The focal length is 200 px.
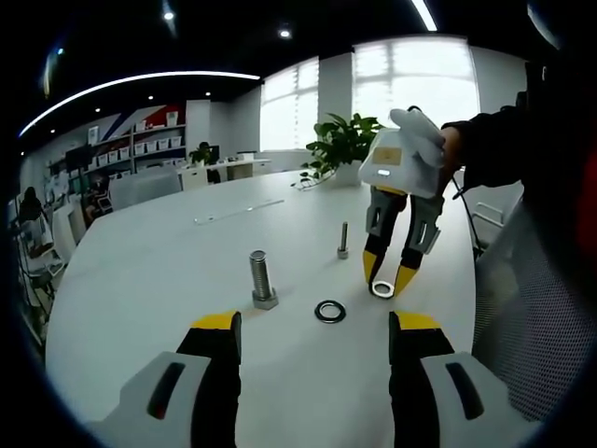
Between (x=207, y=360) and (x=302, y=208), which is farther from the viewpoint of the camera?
(x=302, y=208)

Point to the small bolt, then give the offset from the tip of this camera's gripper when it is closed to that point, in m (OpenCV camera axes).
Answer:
[344, 239], offset (0.053, -0.040, 0.196)

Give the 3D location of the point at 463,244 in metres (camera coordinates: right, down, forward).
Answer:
(0.369, 0.039, 0.366)

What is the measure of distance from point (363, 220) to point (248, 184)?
0.709 meters

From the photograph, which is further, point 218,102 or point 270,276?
point 218,102

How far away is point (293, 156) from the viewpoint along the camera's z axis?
3610mm

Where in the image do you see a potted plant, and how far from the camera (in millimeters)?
[340, 140], 834 millimeters

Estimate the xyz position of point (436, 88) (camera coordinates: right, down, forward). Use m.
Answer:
(1.537, -1.690, 1.559)

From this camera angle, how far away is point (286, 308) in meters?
0.217

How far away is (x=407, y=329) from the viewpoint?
7.8 cm

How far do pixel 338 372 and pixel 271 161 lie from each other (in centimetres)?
419.9

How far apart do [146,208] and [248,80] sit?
5.144m

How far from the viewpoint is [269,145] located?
416.3cm

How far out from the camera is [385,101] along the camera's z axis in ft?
6.873

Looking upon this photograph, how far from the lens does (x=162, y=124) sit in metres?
3.715

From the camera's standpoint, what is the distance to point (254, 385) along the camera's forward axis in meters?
0.123

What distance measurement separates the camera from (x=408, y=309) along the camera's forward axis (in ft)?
0.678

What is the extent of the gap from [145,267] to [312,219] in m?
0.393

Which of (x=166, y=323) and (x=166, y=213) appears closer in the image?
(x=166, y=323)
